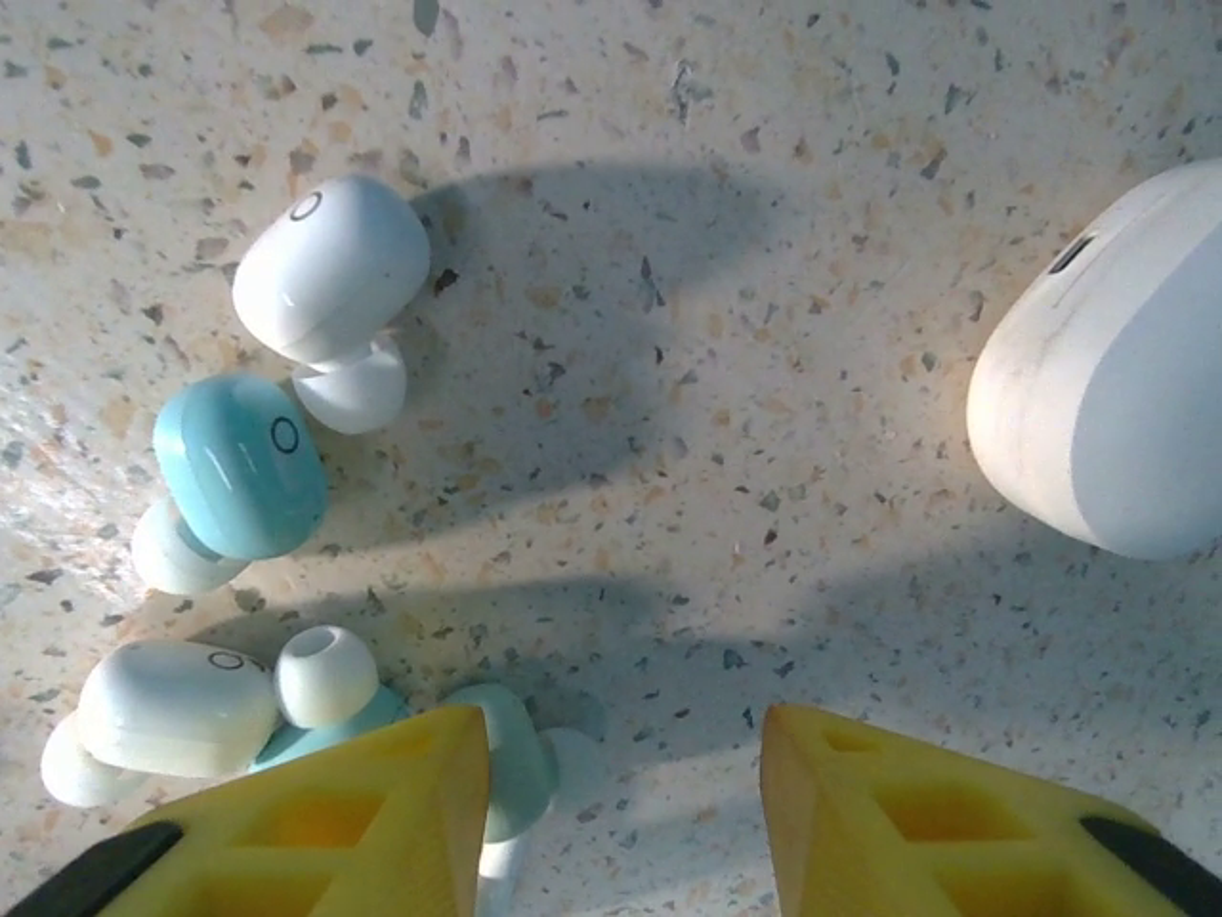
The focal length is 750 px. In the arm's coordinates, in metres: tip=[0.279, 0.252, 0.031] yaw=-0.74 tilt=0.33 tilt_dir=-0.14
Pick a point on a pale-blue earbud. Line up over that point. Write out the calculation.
Pale-blue earbud: pixel (510, 761)
Where the gripper would land: (587, 663)
Error right in the image ≈ -0.013 m
Error up in the image ≈ -0.008 m
Image right, in the arm's axes = (cos(yaw), sin(yaw)) = (cos(-0.74), sin(-0.74)) = (0.738, -0.674)
Image up, in the arm's axes = (-sin(yaw), cos(yaw)) = (0.674, 0.738)
Move = error right * image right + error up * image up = -0.013 * (0.738, -0.674) + (-0.008) * (0.674, 0.738) = (-0.015, 0.003) m
Target = tip + move = (0.279, 0.252) + (-0.015, 0.003) = (0.264, 0.255) m
Length of the move = sqrt((-0.015)^2 + 0.003^2) = 0.015 m
Lined up to begin with (within 0.02 m)? 0.015 < 0.02, so yes
